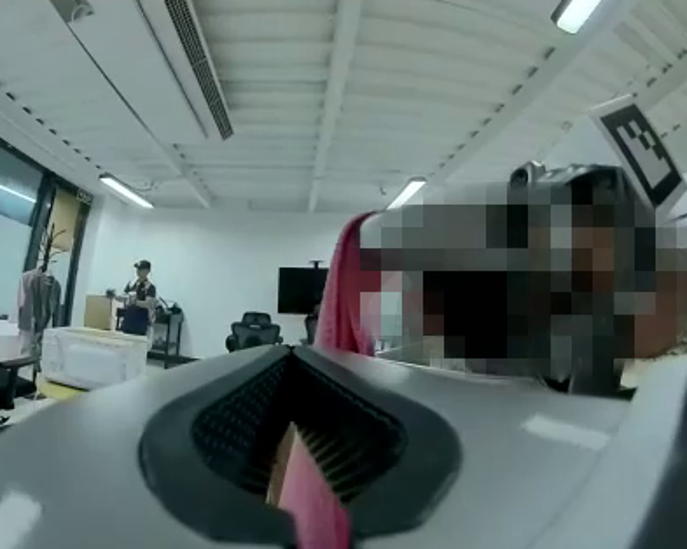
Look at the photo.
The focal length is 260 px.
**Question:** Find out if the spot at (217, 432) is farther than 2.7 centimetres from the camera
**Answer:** yes

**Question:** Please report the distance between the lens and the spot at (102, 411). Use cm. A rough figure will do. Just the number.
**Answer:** 5

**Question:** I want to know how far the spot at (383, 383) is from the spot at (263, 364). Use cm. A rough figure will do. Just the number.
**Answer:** 4

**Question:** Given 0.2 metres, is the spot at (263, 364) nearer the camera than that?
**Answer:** yes

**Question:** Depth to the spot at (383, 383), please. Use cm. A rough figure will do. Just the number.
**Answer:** 9

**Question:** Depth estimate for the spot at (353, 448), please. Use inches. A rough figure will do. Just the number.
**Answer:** 3

